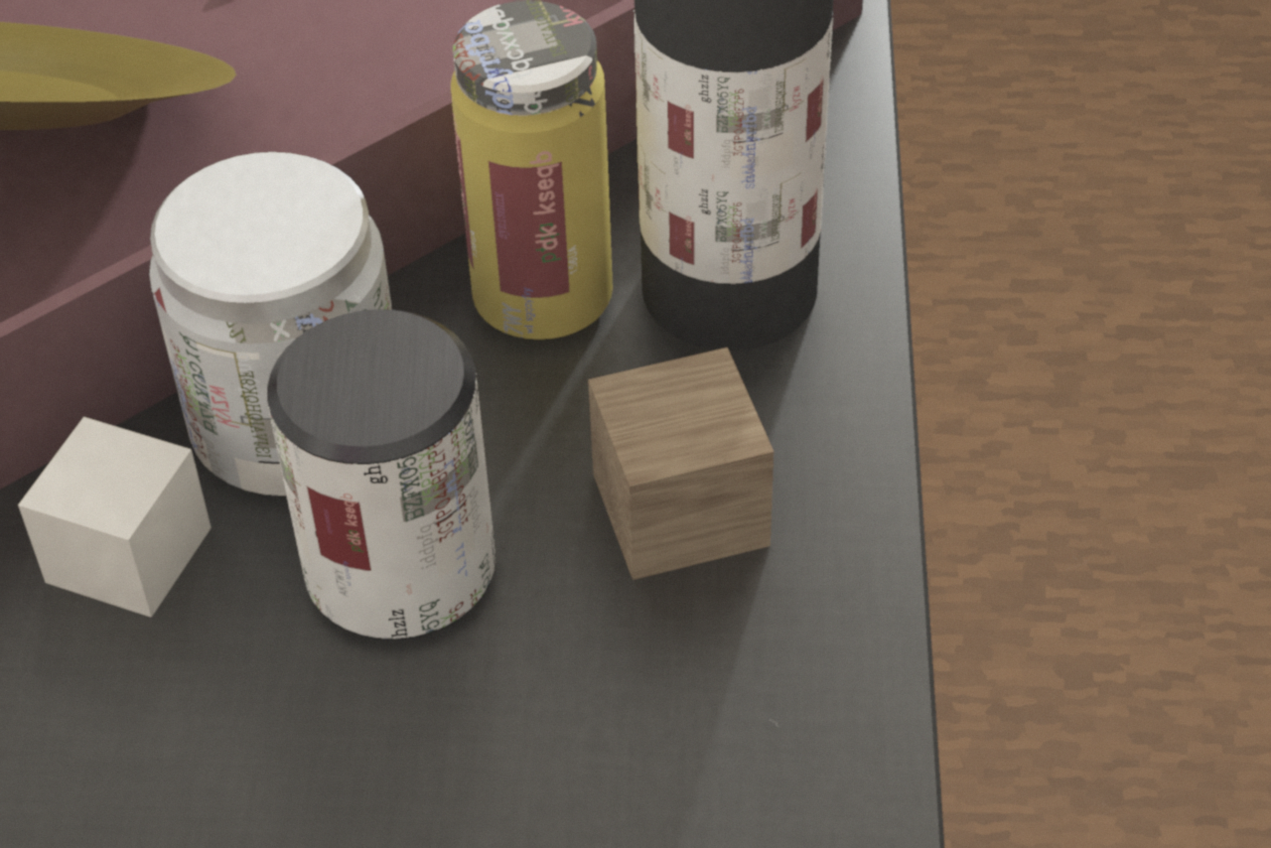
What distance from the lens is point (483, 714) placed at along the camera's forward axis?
83.8 centimetres

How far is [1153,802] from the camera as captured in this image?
187.9 cm

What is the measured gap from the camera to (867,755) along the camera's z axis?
0.823 meters

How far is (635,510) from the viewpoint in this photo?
2.782 feet

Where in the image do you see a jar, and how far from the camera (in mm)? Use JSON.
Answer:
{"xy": [255, 292], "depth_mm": 827}

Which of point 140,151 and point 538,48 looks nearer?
point 538,48

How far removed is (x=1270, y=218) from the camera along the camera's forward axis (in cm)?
233.9

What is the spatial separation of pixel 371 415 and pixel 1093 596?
1338mm

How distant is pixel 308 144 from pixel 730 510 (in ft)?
1.006

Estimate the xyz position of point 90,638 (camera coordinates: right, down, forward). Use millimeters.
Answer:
(-207, 82, 865)

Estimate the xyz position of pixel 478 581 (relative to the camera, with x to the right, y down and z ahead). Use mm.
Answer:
(-59, 59, 860)

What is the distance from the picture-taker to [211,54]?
1092mm

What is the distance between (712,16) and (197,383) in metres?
0.240

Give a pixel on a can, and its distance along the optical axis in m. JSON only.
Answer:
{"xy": [384, 471], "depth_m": 0.785}

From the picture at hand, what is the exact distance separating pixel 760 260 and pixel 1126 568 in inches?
47.35

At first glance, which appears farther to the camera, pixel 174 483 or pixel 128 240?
pixel 128 240

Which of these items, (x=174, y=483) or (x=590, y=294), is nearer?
(x=174, y=483)

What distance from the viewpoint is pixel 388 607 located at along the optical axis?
2.761ft

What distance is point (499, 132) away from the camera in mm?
874
